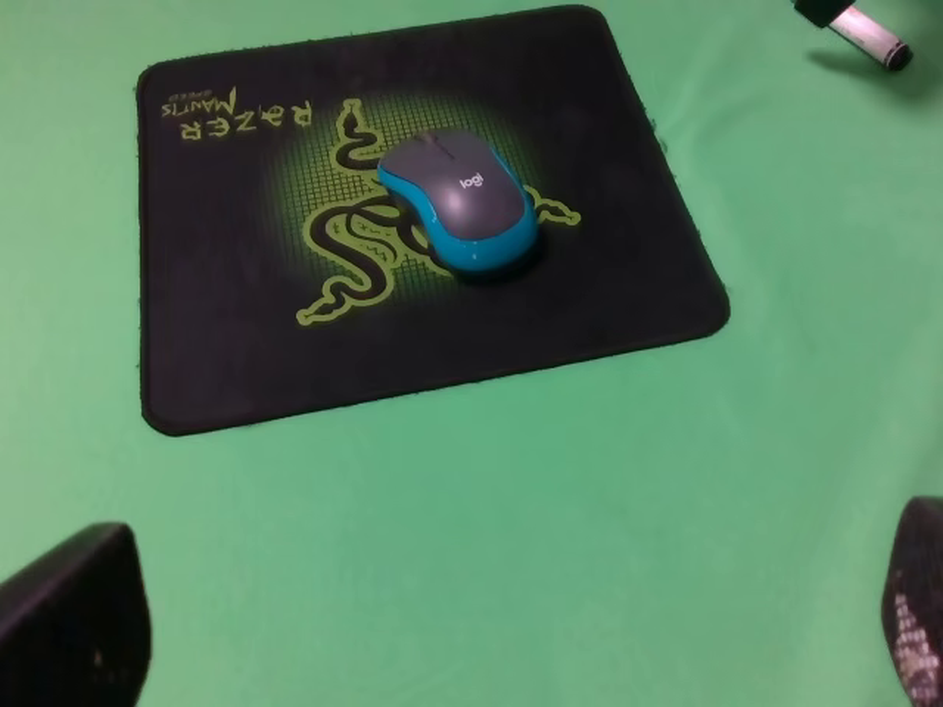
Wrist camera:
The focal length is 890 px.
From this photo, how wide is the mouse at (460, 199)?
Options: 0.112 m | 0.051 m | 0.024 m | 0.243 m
0.051 m
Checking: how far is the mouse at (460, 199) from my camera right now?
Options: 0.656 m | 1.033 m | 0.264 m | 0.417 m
0.417 m
